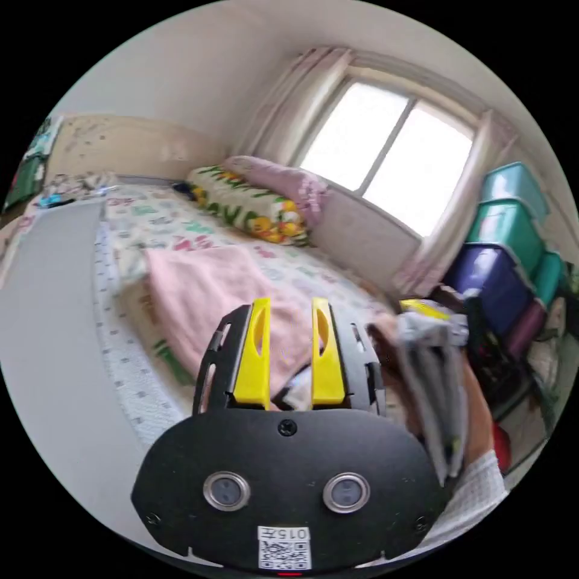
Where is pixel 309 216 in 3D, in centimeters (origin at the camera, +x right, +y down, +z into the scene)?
(23.0, -99.7, 202.1)

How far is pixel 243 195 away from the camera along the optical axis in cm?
155.2

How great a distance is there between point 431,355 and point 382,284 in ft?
6.870

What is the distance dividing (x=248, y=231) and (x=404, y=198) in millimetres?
2266

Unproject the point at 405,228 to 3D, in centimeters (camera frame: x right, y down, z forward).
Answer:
(155.9, -89.9, 189.0)

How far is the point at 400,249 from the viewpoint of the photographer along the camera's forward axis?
196.5cm

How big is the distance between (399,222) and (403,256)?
48.0cm

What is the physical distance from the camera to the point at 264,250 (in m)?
1.417

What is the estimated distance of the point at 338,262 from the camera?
2.323m

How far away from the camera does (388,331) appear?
0.371 m

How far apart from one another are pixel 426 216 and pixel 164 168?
413.0cm

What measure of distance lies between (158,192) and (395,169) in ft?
10.976

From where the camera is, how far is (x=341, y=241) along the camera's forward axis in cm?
225.1

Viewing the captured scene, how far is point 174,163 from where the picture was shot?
1.876 m

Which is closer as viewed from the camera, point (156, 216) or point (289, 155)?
point (156, 216)

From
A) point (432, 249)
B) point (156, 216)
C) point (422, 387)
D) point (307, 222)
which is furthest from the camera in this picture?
point (307, 222)

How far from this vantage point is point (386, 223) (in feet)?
6.488

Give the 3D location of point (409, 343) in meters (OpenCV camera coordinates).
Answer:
(0.283, 0.117, 0.338)

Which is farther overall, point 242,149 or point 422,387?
point 242,149

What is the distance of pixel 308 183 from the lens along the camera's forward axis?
1616 millimetres

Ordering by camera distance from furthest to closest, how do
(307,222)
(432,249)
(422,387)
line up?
(307,222) → (432,249) → (422,387)

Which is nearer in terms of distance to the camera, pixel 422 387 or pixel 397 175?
pixel 422 387

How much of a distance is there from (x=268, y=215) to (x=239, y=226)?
318mm
